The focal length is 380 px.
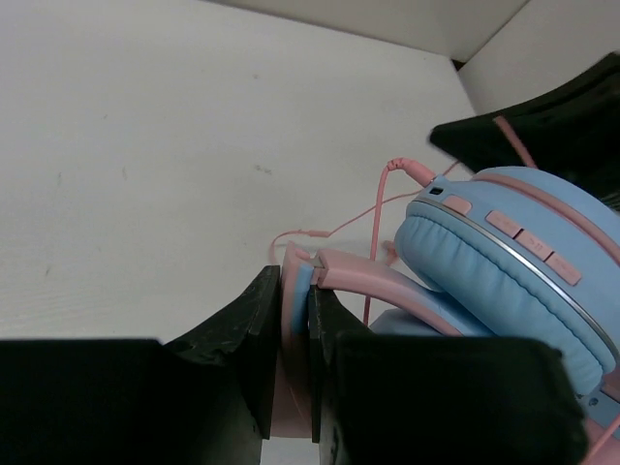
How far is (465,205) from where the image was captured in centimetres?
11.9

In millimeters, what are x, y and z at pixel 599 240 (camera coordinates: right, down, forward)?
(81, 1, 105)

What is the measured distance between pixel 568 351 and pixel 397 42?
84.0 cm

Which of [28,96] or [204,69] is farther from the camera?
[204,69]

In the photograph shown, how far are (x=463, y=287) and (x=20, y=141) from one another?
1.527 ft

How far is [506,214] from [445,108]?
0.771m

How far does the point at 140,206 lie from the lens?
429 millimetres

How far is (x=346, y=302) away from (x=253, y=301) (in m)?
0.408

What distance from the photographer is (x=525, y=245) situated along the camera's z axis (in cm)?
10.6

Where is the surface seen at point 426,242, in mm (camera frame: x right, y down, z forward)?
(38, 2, 124)

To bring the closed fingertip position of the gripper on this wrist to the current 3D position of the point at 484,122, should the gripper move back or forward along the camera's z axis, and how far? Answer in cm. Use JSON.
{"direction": "forward", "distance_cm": 11.8}

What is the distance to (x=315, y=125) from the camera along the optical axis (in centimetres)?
60.4

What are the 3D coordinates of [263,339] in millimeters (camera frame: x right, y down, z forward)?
(-11, 26, 94)

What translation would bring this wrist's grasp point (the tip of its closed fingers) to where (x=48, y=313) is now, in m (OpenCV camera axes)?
(-0.238, 0.055, 0.202)

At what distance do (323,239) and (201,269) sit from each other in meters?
0.173

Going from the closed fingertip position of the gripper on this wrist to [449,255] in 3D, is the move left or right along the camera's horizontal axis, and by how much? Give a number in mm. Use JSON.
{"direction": "right", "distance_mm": 49}

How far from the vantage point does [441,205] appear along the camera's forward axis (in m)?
0.124

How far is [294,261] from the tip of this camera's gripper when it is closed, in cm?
3.4

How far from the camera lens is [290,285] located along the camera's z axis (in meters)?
0.114

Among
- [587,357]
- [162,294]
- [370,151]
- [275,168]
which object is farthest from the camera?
[370,151]

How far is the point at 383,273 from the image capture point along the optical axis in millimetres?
121

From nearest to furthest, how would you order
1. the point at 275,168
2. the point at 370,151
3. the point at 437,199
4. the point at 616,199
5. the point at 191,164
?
the point at 437,199 < the point at 616,199 < the point at 191,164 < the point at 275,168 < the point at 370,151

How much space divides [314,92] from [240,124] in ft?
0.535

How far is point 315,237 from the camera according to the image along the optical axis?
52.1cm

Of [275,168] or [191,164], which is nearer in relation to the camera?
[191,164]

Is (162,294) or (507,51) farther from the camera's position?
(507,51)

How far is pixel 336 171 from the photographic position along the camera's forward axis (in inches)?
23.07
